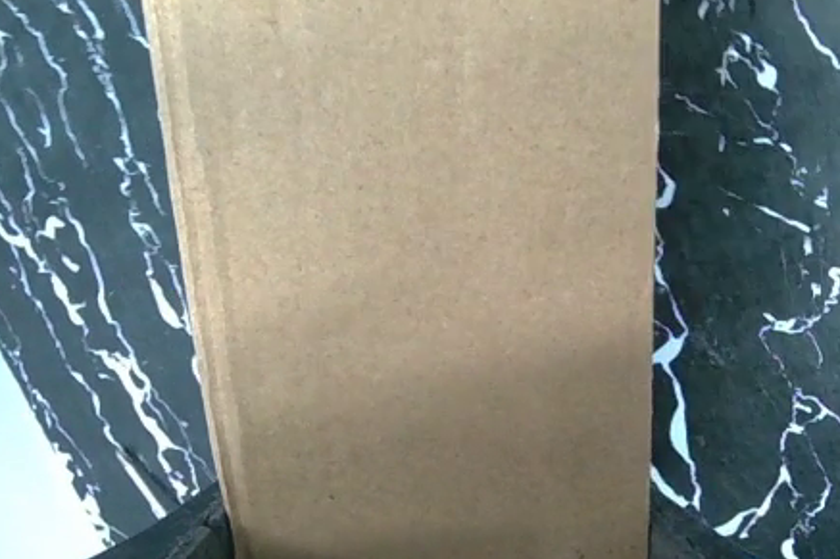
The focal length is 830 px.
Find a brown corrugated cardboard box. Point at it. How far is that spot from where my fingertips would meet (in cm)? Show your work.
Where the fingertips would meet: pixel (442, 489), depth ~ 14.9 cm
Brown corrugated cardboard box: pixel (406, 64), depth ~ 10.4 cm
Forward = object depth - fingertip depth = 10.4 - 14.9 = -4.5 cm
Right of the fingertips ~ -0.4 cm
Down from the fingertips ~ -5.9 cm
Total distance = sqrt(forward**2 + right**2 + down**2) = sqrt((-4.5)**2 + (-0.4)**2 + (-5.9)**2) = 7.4 cm
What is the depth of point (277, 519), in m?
0.121
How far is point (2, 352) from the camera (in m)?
0.487
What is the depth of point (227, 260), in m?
0.111
